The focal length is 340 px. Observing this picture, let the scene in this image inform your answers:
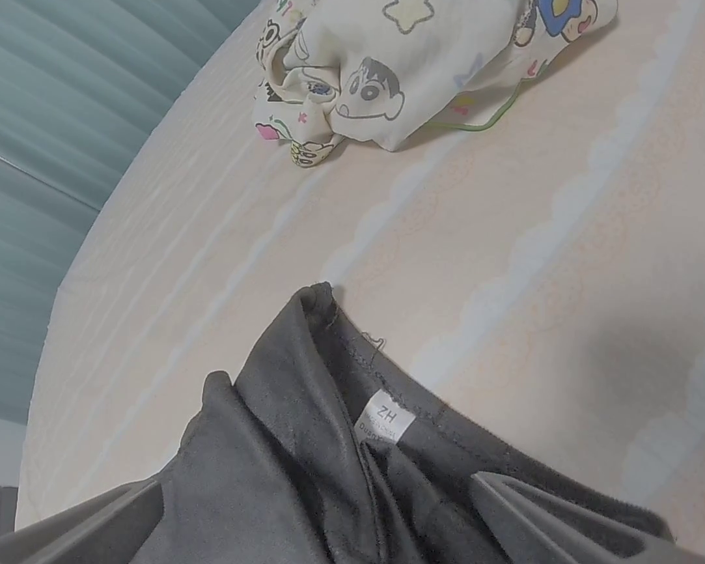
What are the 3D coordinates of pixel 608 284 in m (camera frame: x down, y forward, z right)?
(-0.001, 0.103, 0.088)

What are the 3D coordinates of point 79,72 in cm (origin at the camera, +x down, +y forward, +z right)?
(-86.8, 96.2, -103.5)

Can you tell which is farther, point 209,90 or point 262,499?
point 209,90

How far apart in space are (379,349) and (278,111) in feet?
0.698

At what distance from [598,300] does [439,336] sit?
0.194 feet

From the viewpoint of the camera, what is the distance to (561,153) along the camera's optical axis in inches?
5.30

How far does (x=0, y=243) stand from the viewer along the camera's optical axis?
1.057 meters

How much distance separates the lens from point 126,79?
108.2 cm

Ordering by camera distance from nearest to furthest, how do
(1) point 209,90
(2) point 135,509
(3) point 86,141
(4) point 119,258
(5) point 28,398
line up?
(2) point 135,509 → (4) point 119,258 → (1) point 209,90 → (3) point 86,141 → (5) point 28,398

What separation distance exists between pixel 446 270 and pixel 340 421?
0.075 metres

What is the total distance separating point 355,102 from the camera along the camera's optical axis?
0.568 feet

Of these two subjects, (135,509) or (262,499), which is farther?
(262,499)

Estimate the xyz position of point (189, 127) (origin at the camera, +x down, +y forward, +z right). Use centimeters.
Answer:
(-31.1, 59.0, -31.1)

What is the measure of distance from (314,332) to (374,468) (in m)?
0.069

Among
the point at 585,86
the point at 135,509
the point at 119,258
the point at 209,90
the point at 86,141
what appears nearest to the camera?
the point at 135,509

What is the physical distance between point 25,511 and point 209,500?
0.712m

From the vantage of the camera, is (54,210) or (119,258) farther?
(54,210)

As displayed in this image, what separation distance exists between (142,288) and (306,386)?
12.61 inches

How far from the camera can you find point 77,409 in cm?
35.1

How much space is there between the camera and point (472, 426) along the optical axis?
10.7 centimetres

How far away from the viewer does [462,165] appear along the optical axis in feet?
0.537

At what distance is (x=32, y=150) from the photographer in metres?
0.986

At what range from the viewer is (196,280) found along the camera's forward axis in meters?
0.274
